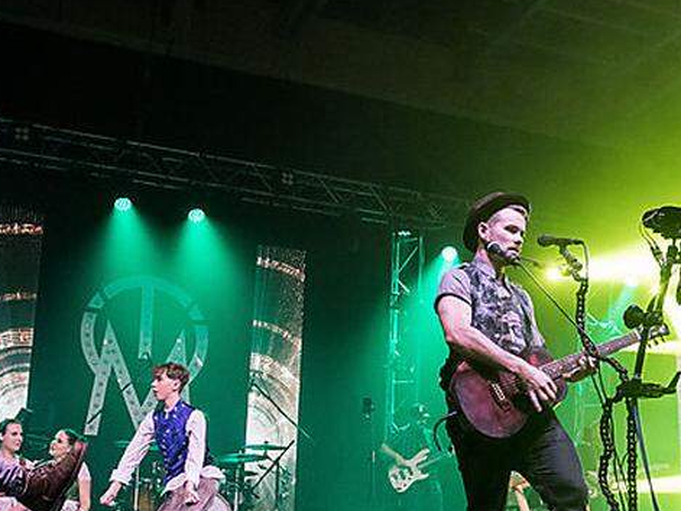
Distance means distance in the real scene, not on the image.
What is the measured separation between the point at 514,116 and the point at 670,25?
5.52ft

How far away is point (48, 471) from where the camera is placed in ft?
10.0

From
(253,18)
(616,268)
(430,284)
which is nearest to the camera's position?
(253,18)

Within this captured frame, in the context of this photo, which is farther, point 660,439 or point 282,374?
point 282,374

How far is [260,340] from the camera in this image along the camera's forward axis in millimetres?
12319

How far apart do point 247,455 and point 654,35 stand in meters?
6.57

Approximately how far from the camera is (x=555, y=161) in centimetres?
1049

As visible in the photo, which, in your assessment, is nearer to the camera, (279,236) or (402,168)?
(402,168)

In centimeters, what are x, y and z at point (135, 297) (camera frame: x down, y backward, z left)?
(59, -1171, 290)

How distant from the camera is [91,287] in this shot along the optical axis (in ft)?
37.6

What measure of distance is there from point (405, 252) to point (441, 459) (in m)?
3.46

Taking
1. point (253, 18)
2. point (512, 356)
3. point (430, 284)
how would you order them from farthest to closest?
point (430, 284) > point (253, 18) > point (512, 356)

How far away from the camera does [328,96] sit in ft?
31.3

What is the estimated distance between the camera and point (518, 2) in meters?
9.25

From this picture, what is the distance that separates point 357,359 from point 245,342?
1.83 m

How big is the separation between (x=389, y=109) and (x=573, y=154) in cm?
224

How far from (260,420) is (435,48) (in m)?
5.42

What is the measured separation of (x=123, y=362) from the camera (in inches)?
445

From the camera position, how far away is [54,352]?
10913mm

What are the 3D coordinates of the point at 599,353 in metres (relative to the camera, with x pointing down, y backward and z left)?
(0.48, -4.31, -1.18)

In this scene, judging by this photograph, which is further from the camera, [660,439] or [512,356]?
[660,439]

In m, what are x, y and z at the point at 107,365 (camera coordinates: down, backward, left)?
(1.49, -11.19, 3.17)
